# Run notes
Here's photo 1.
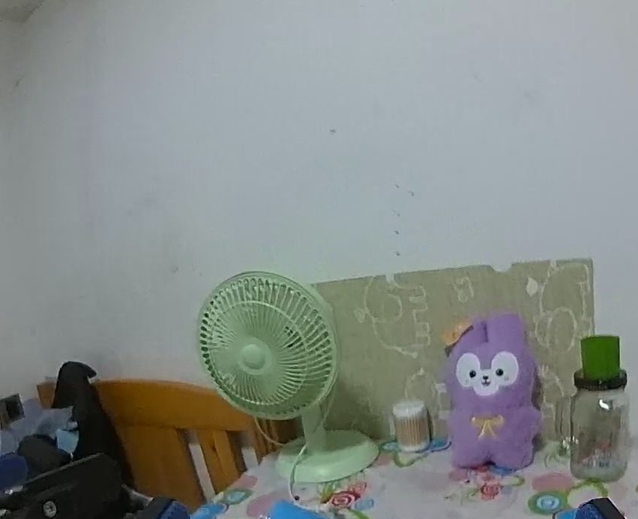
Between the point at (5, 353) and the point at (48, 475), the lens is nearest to the point at (48, 475).
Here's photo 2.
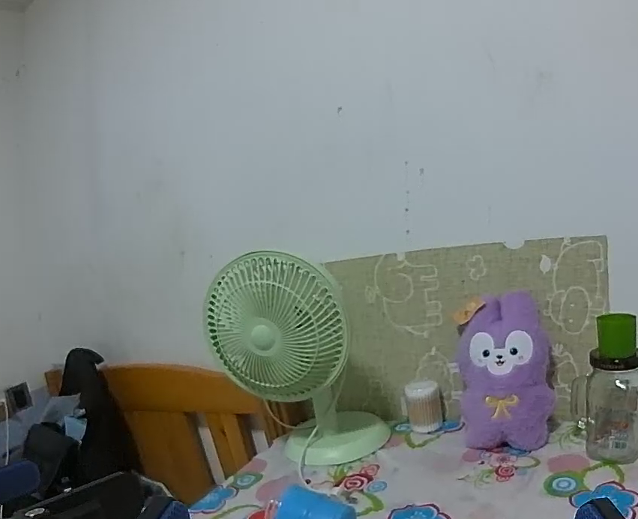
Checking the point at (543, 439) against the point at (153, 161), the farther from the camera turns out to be the point at (153, 161).
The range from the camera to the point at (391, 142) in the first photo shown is 73 centimeters.
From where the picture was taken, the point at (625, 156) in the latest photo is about 55 centimeters away.
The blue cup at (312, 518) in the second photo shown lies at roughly 41 centimeters from the camera.
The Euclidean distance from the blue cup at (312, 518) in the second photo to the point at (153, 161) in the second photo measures 83 centimeters.
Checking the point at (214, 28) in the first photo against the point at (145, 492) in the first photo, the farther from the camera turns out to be the point at (145, 492) in the first photo.
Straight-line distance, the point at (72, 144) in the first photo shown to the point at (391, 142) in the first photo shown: 91 centimeters.
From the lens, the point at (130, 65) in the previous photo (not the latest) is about 102 centimeters away.
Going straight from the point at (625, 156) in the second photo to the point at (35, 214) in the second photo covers 150 centimeters.
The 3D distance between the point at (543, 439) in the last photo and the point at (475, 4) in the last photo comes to 68 centimeters.
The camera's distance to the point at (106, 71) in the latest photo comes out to 105 centimeters.
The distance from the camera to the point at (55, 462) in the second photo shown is 89 centimeters.
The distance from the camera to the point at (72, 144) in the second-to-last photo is 114 centimeters.
